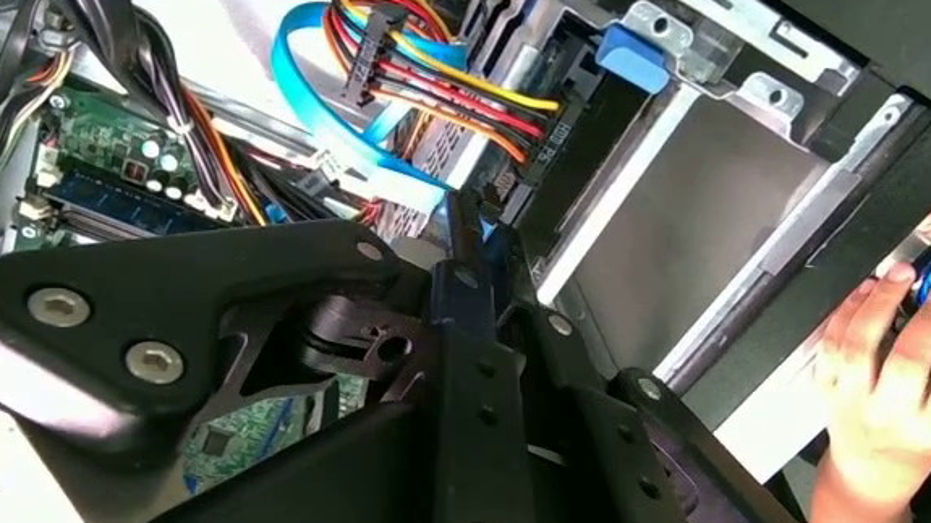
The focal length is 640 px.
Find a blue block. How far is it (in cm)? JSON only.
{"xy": [625, 54], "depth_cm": 14.4}
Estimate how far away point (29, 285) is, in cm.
7.0
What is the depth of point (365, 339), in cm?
11.1
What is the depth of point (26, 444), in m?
0.065
